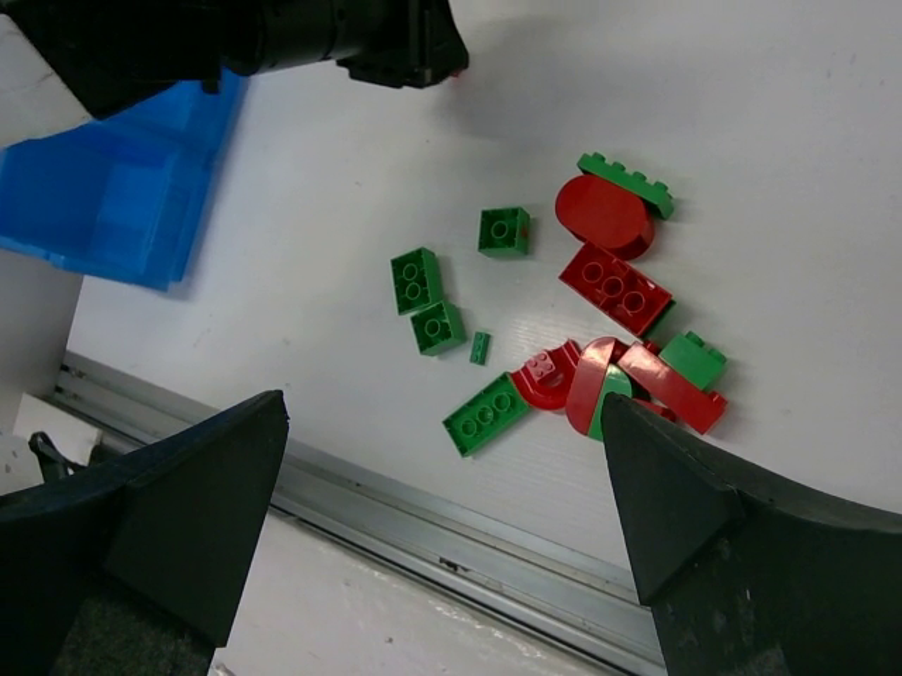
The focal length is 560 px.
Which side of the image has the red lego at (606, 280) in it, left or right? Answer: Right
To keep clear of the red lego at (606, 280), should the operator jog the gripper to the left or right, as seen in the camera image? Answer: Left
